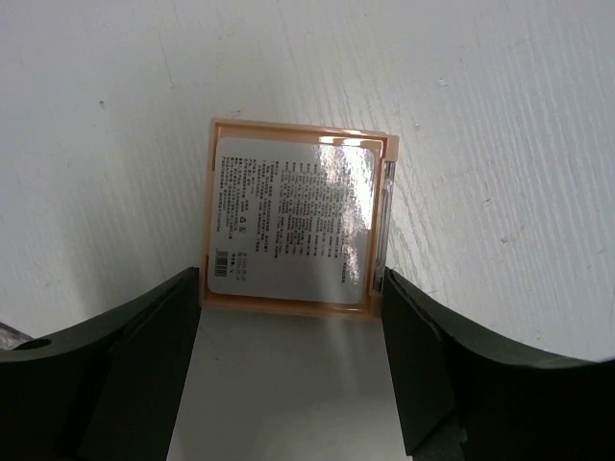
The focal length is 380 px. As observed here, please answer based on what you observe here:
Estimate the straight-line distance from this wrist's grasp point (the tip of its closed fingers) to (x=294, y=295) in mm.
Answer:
10

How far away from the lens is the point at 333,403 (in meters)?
0.154

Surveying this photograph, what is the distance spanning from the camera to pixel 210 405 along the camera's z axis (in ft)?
0.503

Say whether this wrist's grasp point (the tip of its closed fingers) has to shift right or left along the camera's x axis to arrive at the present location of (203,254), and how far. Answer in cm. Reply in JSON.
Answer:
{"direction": "left", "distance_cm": 3.3}

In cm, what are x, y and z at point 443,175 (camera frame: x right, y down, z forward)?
(5.4, -2.4, 14.8)

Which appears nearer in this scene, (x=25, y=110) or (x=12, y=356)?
(x=12, y=356)

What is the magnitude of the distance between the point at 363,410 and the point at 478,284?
0.228 feet

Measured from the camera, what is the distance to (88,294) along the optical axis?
0.150m

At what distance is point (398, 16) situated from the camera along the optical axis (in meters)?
0.144

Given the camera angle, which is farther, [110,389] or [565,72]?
[565,72]

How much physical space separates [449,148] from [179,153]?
10.6cm

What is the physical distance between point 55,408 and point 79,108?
12.3 centimetres

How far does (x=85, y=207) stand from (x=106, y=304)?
40 millimetres

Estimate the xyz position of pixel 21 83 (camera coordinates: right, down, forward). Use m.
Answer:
(-0.111, -0.059, 0.144)

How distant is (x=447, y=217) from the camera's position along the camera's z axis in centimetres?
14.9

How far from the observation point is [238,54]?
144 mm

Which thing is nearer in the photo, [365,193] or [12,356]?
[12,356]

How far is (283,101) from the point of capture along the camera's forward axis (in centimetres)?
14.5

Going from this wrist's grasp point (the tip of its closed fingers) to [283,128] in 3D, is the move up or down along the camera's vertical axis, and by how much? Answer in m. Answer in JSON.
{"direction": "up", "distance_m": 0.056}

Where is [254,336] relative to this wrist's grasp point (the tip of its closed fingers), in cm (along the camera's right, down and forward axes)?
(-1.5, 2.4, 0.2)

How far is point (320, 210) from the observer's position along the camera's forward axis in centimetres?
13.8

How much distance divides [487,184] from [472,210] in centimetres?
1.2

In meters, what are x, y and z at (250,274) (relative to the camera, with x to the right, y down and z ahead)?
(-0.021, 0.014, 0.140)

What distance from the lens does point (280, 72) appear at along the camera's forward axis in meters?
0.145

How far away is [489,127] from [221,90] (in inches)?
4.17
